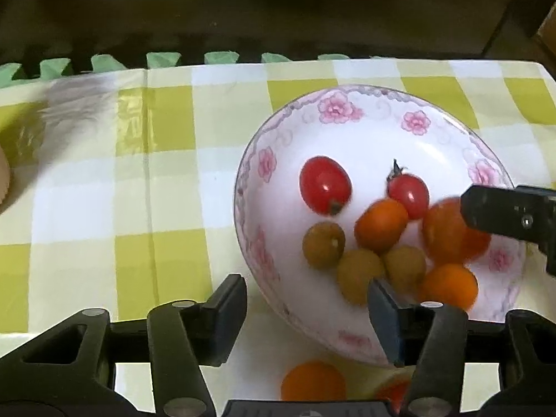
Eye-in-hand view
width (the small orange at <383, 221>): 2.5 cm
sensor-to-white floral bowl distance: 28.3 cm
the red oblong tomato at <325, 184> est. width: 3.2 cm
